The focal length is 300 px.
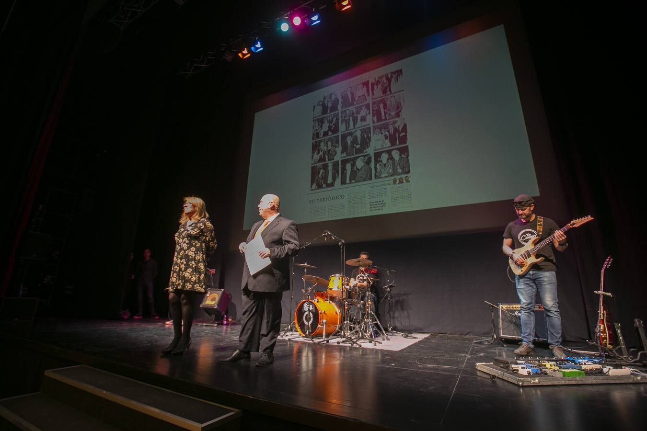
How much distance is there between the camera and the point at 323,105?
5859mm

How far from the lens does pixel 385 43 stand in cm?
555

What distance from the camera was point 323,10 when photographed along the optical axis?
591 cm

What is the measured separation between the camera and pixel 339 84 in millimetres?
5816

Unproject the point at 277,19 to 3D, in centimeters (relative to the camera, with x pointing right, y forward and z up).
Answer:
(-94, 614, 399)

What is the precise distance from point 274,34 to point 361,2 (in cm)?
194

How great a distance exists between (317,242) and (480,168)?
9.75 ft

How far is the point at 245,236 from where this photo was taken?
614 centimetres

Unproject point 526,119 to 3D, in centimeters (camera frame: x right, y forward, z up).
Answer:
(279, 413, 131)

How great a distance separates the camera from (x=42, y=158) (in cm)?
445

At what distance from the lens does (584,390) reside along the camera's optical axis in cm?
178

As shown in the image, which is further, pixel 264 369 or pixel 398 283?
pixel 398 283

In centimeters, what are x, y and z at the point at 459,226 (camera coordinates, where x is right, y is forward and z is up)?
(195, 431, -16)

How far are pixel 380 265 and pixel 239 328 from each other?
106 inches

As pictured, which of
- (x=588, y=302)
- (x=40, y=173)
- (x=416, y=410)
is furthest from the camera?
(x=40, y=173)

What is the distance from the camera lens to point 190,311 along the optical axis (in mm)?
2596

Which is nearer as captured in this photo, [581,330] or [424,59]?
[581,330]

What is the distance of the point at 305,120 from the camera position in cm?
600

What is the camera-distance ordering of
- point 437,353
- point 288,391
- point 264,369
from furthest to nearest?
point 437,353 → point 264,369 → point 288,391

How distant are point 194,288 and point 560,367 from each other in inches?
107

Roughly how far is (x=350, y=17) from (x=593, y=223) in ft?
17.3

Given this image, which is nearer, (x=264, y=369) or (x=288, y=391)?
(x=288, y=391)

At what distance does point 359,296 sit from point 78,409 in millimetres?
3232
